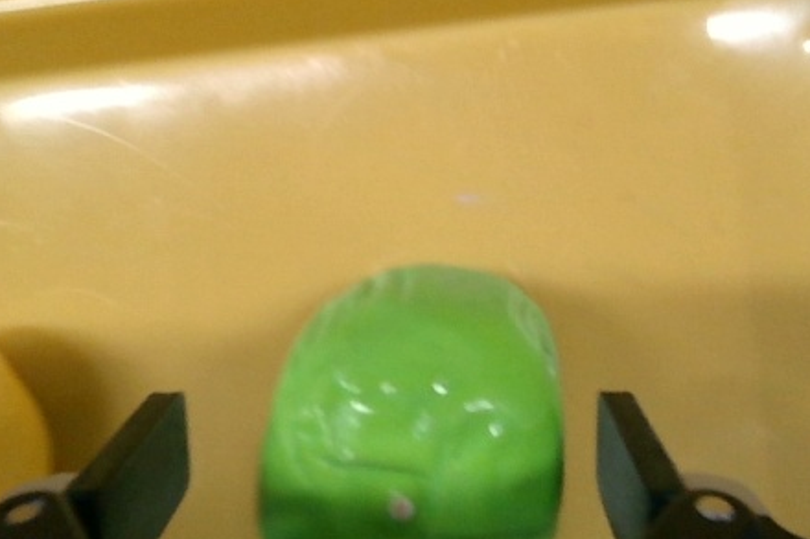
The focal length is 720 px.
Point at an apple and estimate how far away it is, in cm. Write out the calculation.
Position in the image: (411, 433)
Endpoints: (266, 435), (562, 435)
Span in pixels = 562 - 266 = 296 px
Physical span ≈ 5.6 cm
Depth = focal length × physical span / span in pixels = 720 × 5.6 / 296 = 13.6 cm
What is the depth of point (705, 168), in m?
0.19
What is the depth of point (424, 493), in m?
0.12
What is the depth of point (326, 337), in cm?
13.9
